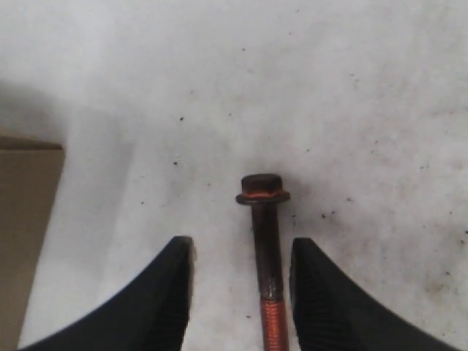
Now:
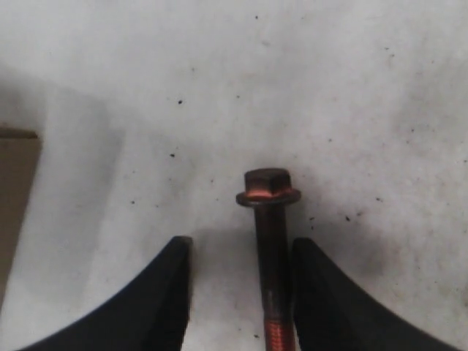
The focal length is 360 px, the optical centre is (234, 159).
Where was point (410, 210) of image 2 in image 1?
[376, 209]
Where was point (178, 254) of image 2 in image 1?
on the gripper
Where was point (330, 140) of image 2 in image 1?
[307, 150]
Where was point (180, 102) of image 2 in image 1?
[181, 118]
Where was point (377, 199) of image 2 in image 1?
[348, 199]
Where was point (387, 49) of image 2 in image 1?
[352, 75]
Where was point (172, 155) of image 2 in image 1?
[175, 163]
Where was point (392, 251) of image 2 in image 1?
[361, 244]
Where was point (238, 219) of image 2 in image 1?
[231, 216]
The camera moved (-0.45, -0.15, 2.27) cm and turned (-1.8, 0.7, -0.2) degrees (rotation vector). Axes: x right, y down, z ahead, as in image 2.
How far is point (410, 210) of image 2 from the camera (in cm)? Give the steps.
Same point in image 1: (376, 209)
Lens distortion: small
Corrected for the turn = (376, 209) rotated by (1.8, -0.7, 0.2) degrees = (370, 198)
Parallax in x = 370 - 410 = -40 px
Pixels from centre = 370 - 234 = 136 px
Depth = (focal length * move right - pixels from centre * move ahead) / parallax = (360 * (-0.45) - 136 * 2.27) / (-40) = (-162 - 308.72) / (-40) = -470.72 / (-40) = 11.8 cm
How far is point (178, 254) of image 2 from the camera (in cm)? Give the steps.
Same point in image 1: it moves with the camera, so can't triangulate
Depth by eye ~ 9.8 cm
